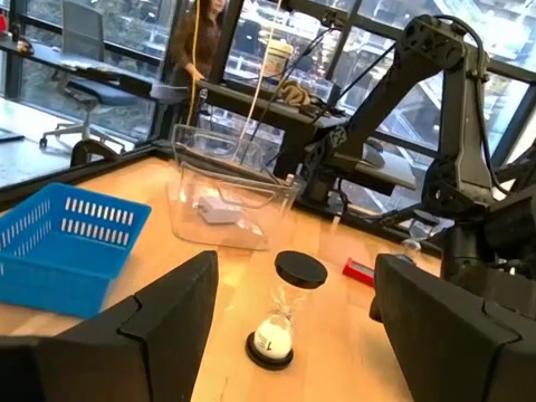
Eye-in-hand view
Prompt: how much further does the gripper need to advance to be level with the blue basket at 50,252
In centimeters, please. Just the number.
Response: 23.9

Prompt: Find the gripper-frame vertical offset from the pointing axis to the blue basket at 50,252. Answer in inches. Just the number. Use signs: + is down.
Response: 4.7

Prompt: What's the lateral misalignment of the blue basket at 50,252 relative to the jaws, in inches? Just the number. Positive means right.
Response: -9.1

